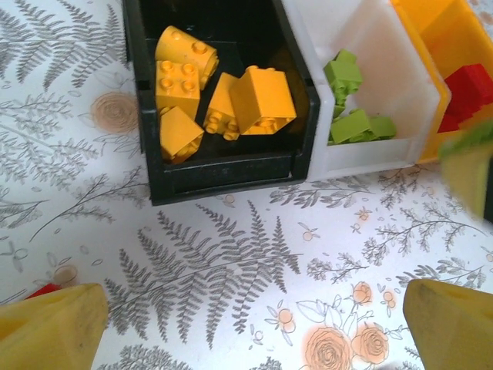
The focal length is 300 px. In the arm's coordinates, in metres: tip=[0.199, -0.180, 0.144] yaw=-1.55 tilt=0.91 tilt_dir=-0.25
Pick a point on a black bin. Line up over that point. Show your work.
Black bin: at (223, 173)
Going straight down, the gripper lands at: (193, 307)
Offset right in the picture ≈ 0.010 m
Offset up in the picture ≈ 0.087 m
Picture right, in the arm's axes = (cos(yaw), sin(yaw)) = (cos(-1.55), sin(-1.55)) = (0.021, -1.000)
Picture up, in the arm's axes = (-sin(yaw), cos(yaw)) = (1.000, 0.021)
Move = offset right · picture right + offset up · picture up = 0.010 · (0.021, -1.000) + 0.087 · (1.000, 0.021) = (0.087, -0.008) m
Target = tip + move = (0.199, -0.180) + (0.087, -0.008) = (0.286, -0.188) m
Length of the move = √(0.087² + (-0.008)²) = 0.087 m
Lined up before the move (within 0.02 m)? 0.087 ≥ 0.02, so no
